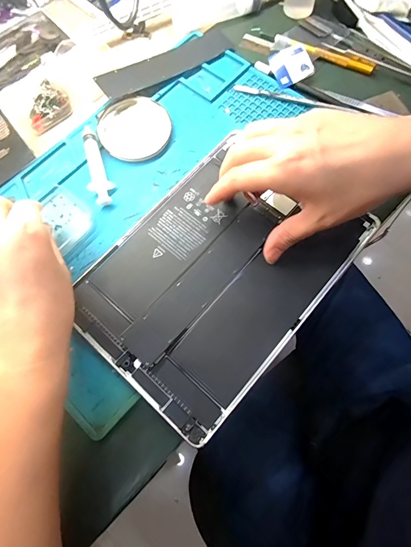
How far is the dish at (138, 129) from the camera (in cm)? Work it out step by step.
Endpoints: (96, 129), (172, 129)
True size ≈ 7.9 cm
Size in pixels = 172 - 96 = 76 px
Focal length ≈ 330 px
Depth = focal length · true size / size in pixels = 330 · 7.9 / 76 = 34.3 cm
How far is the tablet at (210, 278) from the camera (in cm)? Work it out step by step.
Endpoints: (373, 216), (189, 443)
True size ≈ 26.0 cm
Size in pixels = √((373 - 189)² + (443 - 216)²) = 292 px
Depth = focal length · true size / size in pixels = 330 · 26.0 / 292 = 29.4 cm
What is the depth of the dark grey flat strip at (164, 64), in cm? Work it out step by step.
Endpoints: (101, 90), (228, 39)
True size ≈ 15.4 cm
Size in pixels = √((228 - 101)² + (90 - 39)²) = 137 px
Depth = focal length · true size / size in pixels = 330 · 15.4 / 137 = 37.1 cm
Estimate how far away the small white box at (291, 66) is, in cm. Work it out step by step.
Endpoints: (273, 74), (309, 56)
True size ≈ 4.6 cm
Size in pixels = √((309 - 273)² + (74 - 56)²) = 40 px
Depth = focal length · true size / size in pixels = 330 · 4.6 / 40 = 37.9 cm
